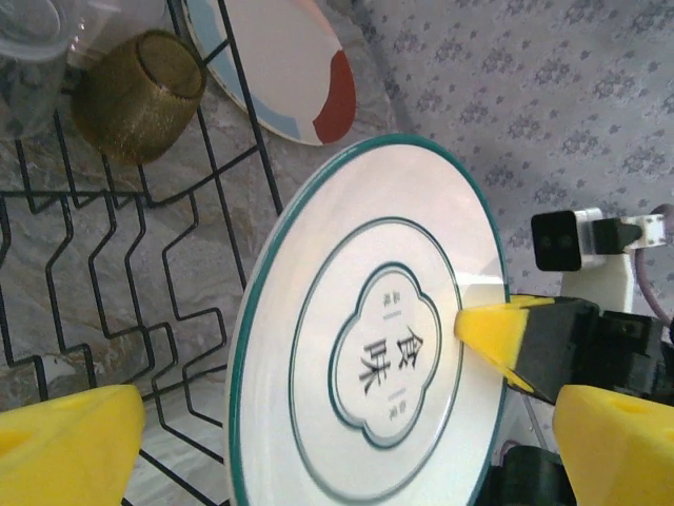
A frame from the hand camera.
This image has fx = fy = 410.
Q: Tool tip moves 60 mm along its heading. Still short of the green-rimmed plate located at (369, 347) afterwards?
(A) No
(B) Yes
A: (B)
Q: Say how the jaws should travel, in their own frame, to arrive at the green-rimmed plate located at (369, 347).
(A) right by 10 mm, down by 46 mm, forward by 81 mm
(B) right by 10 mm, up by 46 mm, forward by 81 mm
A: (A)
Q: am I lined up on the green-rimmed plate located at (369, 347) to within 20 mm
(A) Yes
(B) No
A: (B)
